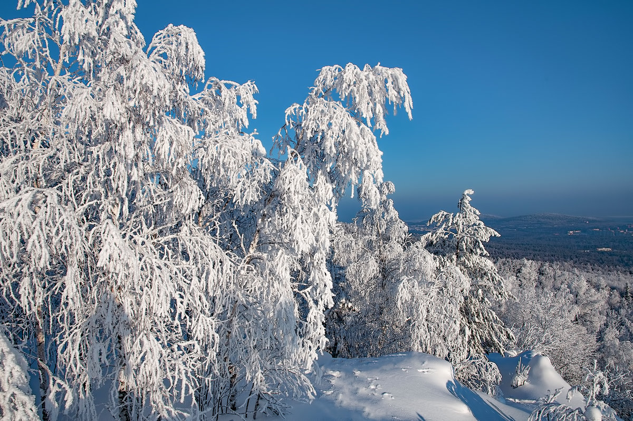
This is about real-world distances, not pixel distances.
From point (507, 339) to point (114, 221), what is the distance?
14.1 m

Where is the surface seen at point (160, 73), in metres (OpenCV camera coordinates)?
(-1.81, -1.59, 3.60)

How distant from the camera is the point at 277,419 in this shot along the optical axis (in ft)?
17.0

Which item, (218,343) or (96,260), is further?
(218,343)

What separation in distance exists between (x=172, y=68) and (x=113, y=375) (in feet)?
14.1

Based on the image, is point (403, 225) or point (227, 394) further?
point (403, 225)

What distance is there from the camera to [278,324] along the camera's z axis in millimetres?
4867

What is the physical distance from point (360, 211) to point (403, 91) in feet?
36.3

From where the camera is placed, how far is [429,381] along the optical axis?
19.8 feet

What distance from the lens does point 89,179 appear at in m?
3.72

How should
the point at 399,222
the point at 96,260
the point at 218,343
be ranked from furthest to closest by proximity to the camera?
the point at 399,222 > the point at 218,343 > the point at 96,260

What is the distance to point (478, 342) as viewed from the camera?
1095cm

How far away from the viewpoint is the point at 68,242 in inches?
128

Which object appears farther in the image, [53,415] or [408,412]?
[408,412]

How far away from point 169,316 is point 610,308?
5037 centimetres

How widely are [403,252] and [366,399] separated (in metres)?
7.03

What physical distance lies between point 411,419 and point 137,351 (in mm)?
3959

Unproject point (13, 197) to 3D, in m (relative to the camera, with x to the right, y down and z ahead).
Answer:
(-2.98, -0.13, 3.06)

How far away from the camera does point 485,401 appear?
6.06 metres

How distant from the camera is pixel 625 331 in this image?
29312 millimetres

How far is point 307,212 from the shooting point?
15.8ft

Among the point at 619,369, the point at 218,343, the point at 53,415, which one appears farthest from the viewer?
the point at 619,369

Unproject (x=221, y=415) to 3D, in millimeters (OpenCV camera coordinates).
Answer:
(-1626, 3529, 5340)
